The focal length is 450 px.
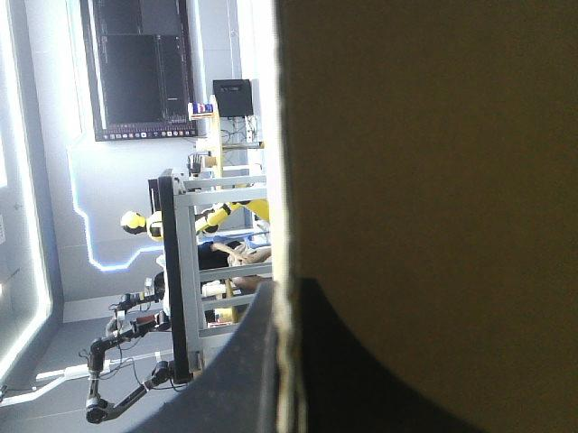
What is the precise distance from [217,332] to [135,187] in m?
4.25

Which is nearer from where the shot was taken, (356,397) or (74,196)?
(356,397)

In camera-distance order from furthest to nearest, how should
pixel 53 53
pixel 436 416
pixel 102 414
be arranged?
pixel 53 53 → pixel 102 414 → pixel 436 416

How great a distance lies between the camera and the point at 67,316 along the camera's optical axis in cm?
561.5

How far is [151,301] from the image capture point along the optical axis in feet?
7.83

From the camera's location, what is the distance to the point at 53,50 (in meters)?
5.41

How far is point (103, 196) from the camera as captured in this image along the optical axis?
18.484 feet

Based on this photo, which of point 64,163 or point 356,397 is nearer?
point 356,397

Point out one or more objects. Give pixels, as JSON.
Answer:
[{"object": "board", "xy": [433, 162]}]

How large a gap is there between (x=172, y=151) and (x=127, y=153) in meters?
0.54

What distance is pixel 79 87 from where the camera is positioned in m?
5.50

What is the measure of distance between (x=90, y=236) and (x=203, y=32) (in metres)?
2.96

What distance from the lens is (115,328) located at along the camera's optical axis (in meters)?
1.88

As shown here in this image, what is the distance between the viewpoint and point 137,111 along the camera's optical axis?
225.09 inches

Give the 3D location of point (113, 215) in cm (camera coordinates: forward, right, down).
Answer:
(567.6, -217.6, 26.5)

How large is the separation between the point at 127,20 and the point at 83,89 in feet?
3.40

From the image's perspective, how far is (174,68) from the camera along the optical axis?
5.78 m

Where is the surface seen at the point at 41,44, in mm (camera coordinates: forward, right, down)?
(5389, -2905, -1791)
